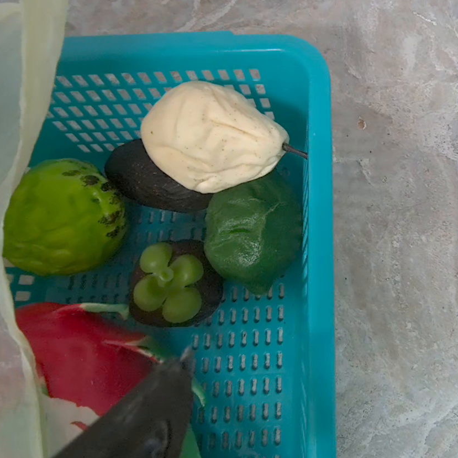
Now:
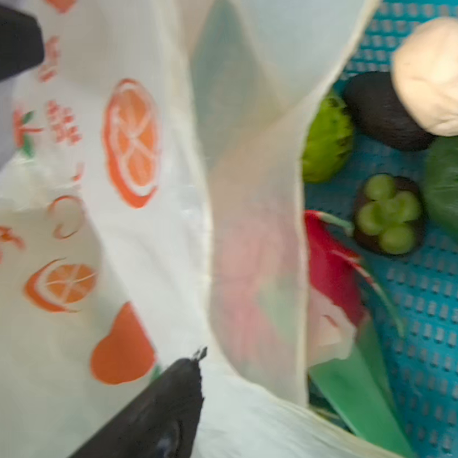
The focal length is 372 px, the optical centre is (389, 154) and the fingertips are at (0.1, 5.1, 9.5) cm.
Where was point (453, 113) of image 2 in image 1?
[209, 171]
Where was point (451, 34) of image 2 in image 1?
[187, 100]
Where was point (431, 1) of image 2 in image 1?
[176, 68]
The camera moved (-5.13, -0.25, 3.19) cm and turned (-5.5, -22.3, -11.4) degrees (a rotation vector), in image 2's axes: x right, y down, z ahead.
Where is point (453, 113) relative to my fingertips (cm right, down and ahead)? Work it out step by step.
Same point in image 1: (209, 171)
Lens distortion: small
Corrected for the turn = (209, 171) rotated by (5.5, 22.3, 11.4) degrees = (369, 116)
Disparity in x = 369 - 453 = -84 px
Pixels from centre = 369 - 389 = -20 px
Depth = (focal length · move right - pixels from centre · move ahead) / disparity = (372 · (-5.13) - (-20) · 3.19) / (-84) = (-1908.36 - (-63.8)) / (-84) = -1844.56 / (-84) = 22.0 cm
Right of the camera = (x - centre x) · depth / focal length = (453 - 389) · 22.0 / 372 = 3.8 cm
Down from the camera = (y - centre y) · depth / focal length = (113 - 154) · 22.0 / 372 = -2.4 cm
Offset = (right, down, depth) - fingertips = (3.8, -2.4, 22.0) - (0.1, 5.1, 9.5) = (3.7, -7.5, 12.5) cm
Between the fingers? no
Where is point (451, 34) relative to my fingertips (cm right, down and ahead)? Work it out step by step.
Same point in image 1: (187, 100)
Lens distortion: small
Corrected for the turn = (187, 100) rotated by (5.5, 22.3, 11.4) degrees = (362, 49)
Disparity in x = 362 - 451 = -89 px
Pixels from centre = 362 - 389 = -27 px
Depth = (focal length · move right - pixels from centre · move ahead) / disparity = (372 · (-5.13) - (-27) · 3.19) / (-89) = (-1908.36 - (-86.13)) / (-89) = -1822.23 / (-89) = 20.5 cm
Right of the camera ≈ 3.4 cm
Down from the camera ≈ -6.2 cm
Offset = (right, down, depth) - fingertips = (3.4, -6.2, 20.5) - (0.1, 5.1, 9.5) = (3.3, -11.3, 11.0) cm
Between the fingers? no
